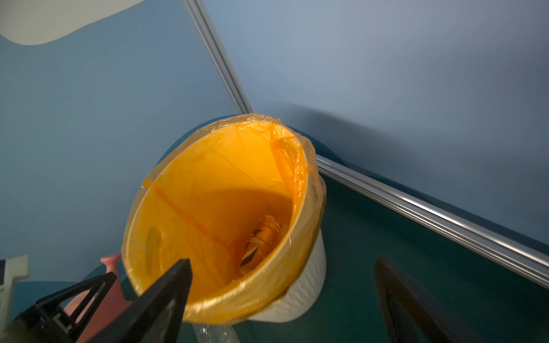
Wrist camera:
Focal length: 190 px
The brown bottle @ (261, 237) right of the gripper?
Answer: no
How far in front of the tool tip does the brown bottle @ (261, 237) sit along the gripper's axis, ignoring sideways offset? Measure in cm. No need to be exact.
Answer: 24 cm
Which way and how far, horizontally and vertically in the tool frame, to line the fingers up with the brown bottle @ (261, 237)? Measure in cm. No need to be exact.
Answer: left 3 cm and down 23 cm
